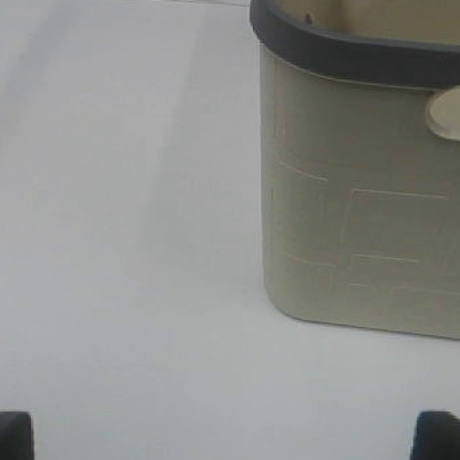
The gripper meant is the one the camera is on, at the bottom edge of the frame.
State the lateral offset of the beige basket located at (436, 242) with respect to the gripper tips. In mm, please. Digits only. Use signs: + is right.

116

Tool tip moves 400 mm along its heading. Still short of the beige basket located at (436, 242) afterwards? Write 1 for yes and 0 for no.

0

